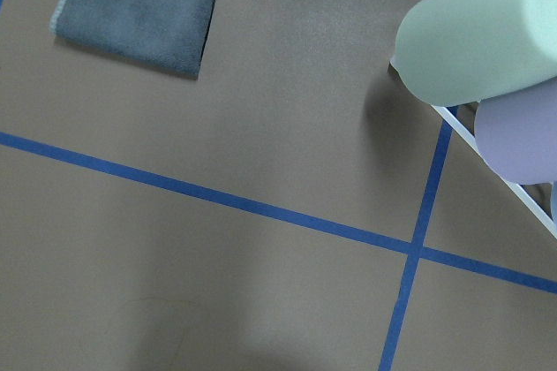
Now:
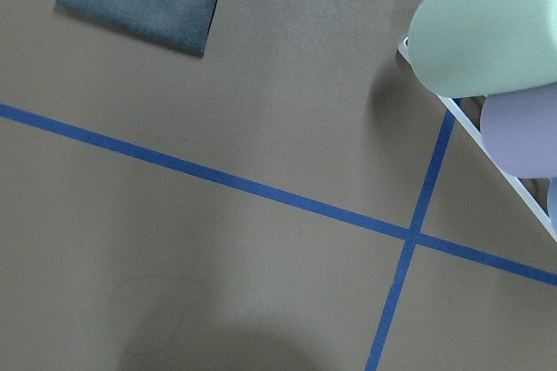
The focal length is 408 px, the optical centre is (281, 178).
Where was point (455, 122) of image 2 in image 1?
[453, 132]
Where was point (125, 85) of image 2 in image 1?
[123, 110]
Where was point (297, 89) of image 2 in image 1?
[291, 107]
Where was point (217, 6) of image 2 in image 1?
[210, 30]
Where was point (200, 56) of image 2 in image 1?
[195, 78]
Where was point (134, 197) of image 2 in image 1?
[133, 219]
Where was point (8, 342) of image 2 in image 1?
[10, 370]
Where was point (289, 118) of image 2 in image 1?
[285, 135]
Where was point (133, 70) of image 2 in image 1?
[130, 95]
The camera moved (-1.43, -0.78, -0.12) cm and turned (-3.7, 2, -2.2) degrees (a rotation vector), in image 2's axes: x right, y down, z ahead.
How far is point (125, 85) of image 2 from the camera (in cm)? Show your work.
In image 1: (123, 110)
Lens distortion: small
With the camera's turn undone = (123, 110) rotated by (3.7, -2, 2.2) degrees = (107, 75)
Parallax in x = 107 - 125 = -18 px
Pixels from centre = 107 - 281 = -174 px
Depth = (focal length * move right - pixels from centre * move ahead) / parallax = (408 * (-1.43) - (-174) * (-0.12)) / (-18) = (-583.44 - 20.88) / (-18) = -604.32 / (-18) = 33.6 cm
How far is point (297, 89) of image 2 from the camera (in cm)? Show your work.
In image 1: (291, 107)
Lens distortion: small
With the camera's turn undone = (291, 107) rotated by (3.7, -2, 2.2) degrees = (280, 80)
Parallax in x = 280 - 297 = -17 px
Pixels from centre = 280 - 281 = -1 px
Depth = (focal length * move right - pixels from centre * move ahead) / parallax = (408 * (-1.43) - (-1) * (-0.12)) / (-17) = (-583.44 - 0.12) / (-17) = -583.56 / (-17) = 34.3 cm
